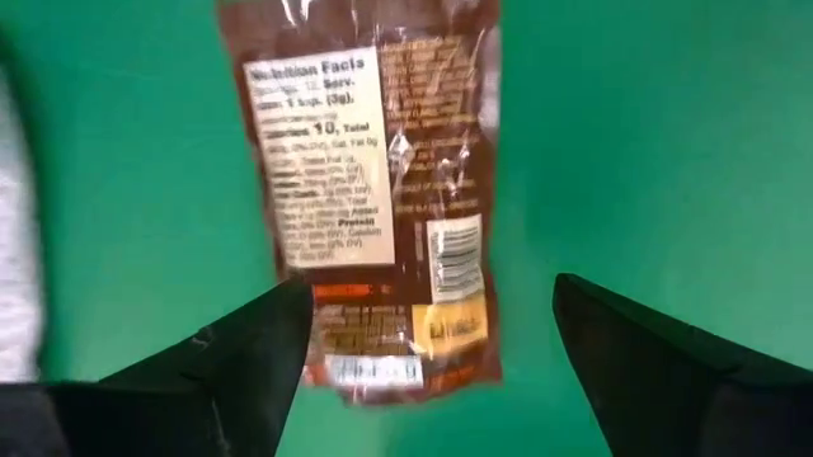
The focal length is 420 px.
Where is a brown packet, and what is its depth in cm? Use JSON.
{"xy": [365, 74], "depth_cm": 11.5}
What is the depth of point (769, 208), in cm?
12.1
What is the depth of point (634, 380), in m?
0.08
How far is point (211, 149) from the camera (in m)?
0.13
